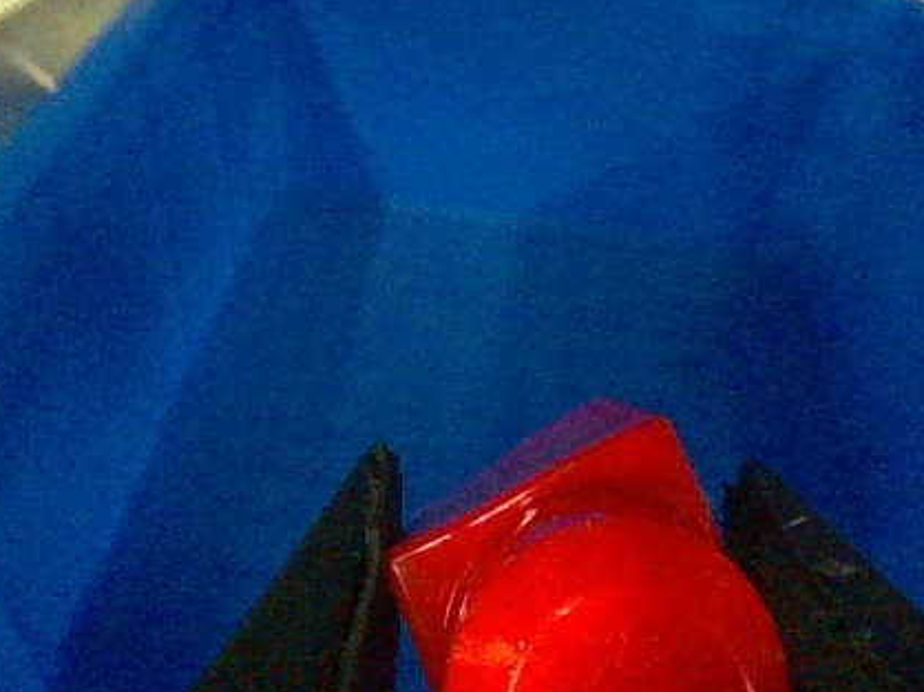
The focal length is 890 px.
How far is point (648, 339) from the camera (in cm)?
44.7
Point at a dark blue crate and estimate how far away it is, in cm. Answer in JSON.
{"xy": [487, 222], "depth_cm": 49.7}
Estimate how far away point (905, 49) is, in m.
0.393
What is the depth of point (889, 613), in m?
0.070
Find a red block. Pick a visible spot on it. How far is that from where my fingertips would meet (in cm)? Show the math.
Where the fingertips would meet: at (555, 466), depth ≈ 10.1 cm
Red block: at (586, 620), depth ≈ 7.0 cm
Forward = object depth − fingertip depth = 7.0 − 10.1 = -3.1 cm
Right of the fingertips ≈ 0.0 cm
Down from the fingertips ≈ 0.5 cm
Distance = √(forward² + right² + down²) = √((-3.1)² + 0.0² + 0.5²) = 3.1 cm
